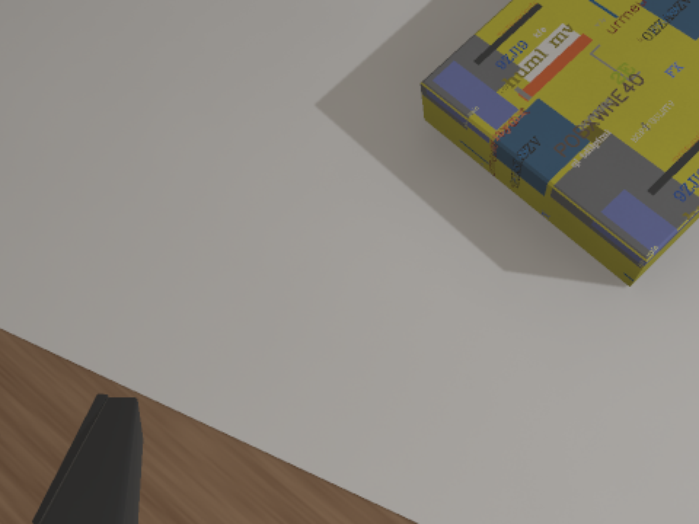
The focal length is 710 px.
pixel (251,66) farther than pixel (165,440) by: 1.7 inches
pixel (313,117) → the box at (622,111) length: 3.9 inches
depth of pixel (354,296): 8.7 inches
